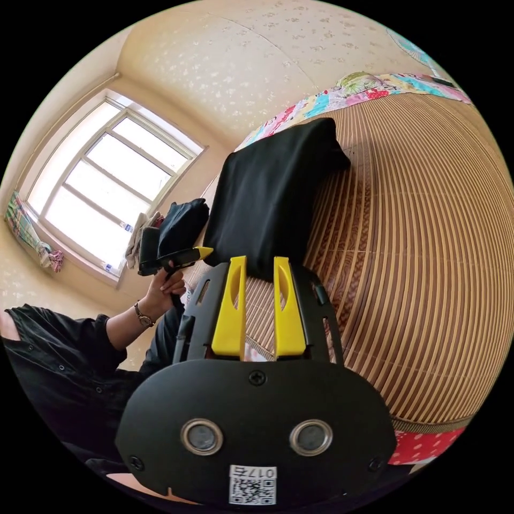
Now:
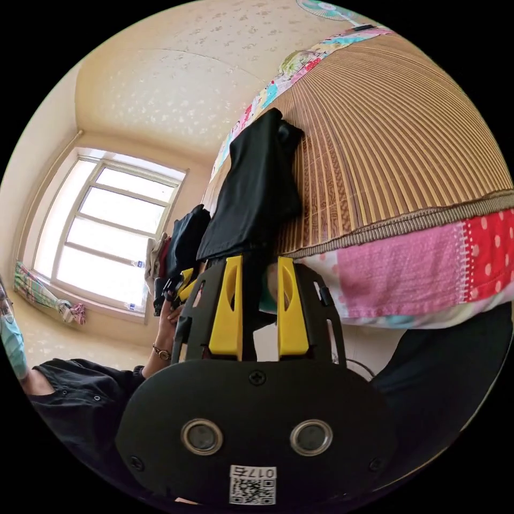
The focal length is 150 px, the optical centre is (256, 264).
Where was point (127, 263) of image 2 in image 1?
[116, 223]
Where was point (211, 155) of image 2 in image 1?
[235, 140]
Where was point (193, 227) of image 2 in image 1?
[189, 220]
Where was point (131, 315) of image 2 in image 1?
[105, 275]
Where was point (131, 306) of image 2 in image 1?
[108, 267]
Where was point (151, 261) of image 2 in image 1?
[136, 238]
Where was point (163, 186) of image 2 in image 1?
[177, 154]
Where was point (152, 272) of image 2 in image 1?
[134, 250]
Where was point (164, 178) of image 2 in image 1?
[181, 147]
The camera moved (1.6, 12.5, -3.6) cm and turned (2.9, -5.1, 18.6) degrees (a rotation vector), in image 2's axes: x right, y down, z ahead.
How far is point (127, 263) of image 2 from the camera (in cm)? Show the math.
In image 1: (116, 223)
Lens distortion: too large to triangulate
Depth by eye ≈ 149.5 cm
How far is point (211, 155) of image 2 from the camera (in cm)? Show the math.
In image 1: (235, 140)
Lens distortion: too large to triangulate
Depth by eye ≈ 181.0 cm
